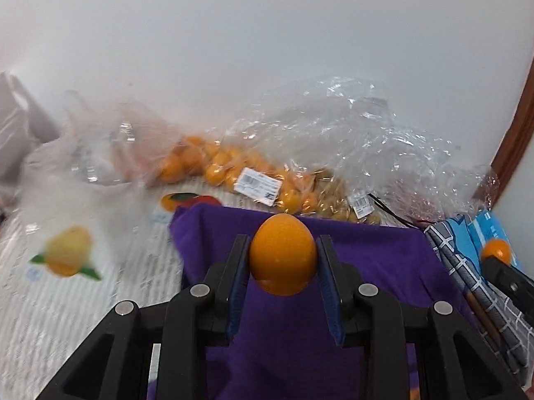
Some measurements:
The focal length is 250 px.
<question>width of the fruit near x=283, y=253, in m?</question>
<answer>0.029 m.</answer>
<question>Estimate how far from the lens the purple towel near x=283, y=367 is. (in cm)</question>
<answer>17.0 cm.</answer>
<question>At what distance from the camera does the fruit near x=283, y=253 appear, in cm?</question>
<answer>10.2 cm.</answer>
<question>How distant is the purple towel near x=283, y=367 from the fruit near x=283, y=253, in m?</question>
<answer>0.146 m.</answer>
